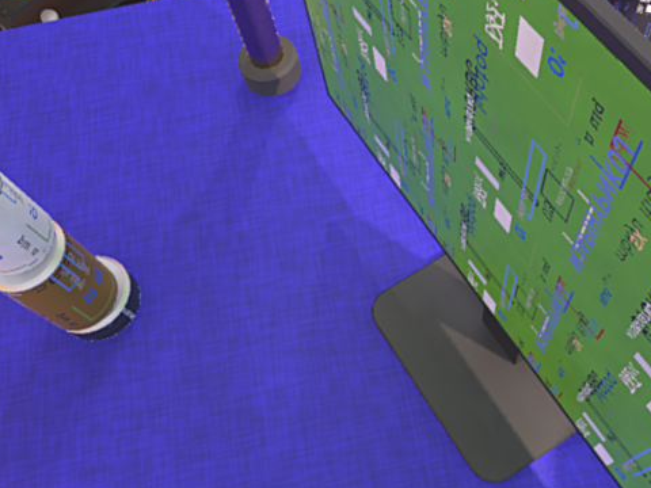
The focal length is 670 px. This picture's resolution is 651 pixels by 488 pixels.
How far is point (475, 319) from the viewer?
648 millimetres

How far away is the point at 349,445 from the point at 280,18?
54.8 cm

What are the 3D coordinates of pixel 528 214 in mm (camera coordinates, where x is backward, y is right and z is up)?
(-377, 118, 17)

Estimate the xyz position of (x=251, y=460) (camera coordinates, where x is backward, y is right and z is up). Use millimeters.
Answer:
(-635, -69, -206)

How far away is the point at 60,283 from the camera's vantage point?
611 mm

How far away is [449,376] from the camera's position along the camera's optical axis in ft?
2.058

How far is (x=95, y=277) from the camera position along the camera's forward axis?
654mm

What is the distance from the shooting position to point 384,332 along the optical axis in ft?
2.159

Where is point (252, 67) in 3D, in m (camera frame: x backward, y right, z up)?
(-0.805, -0.082, 0.205)

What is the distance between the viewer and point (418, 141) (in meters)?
0.498

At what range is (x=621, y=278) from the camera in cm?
31.0

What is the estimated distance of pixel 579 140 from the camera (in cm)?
28.3

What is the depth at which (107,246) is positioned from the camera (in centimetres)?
76.9
